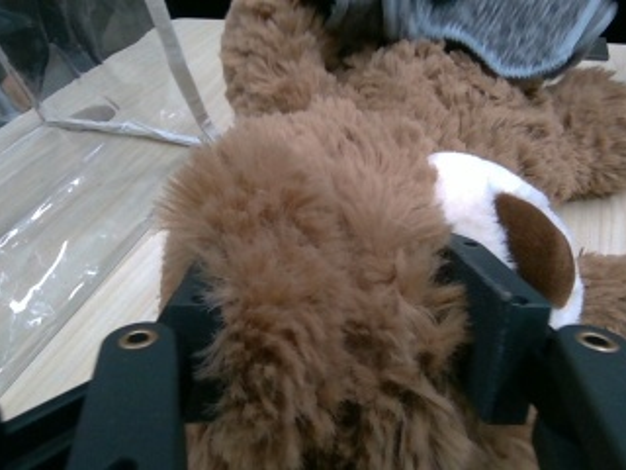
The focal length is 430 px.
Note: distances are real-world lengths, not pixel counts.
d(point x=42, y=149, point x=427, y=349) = 40 centimeters
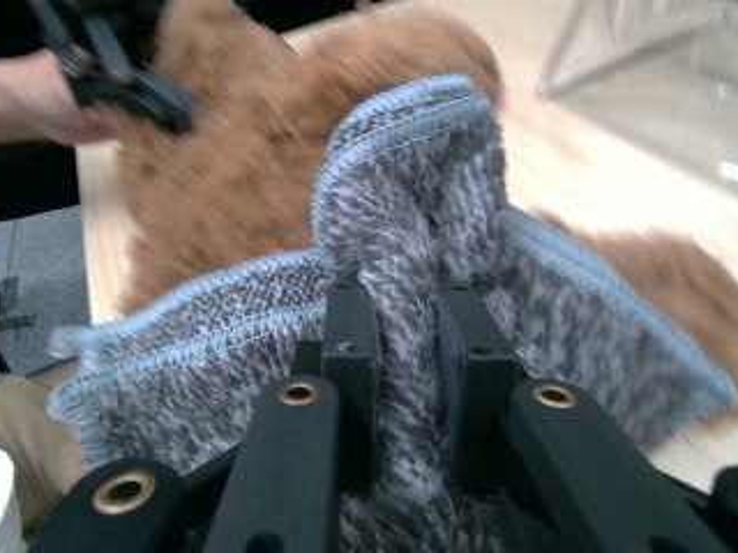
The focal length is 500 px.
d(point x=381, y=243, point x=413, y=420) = 4 centimeters
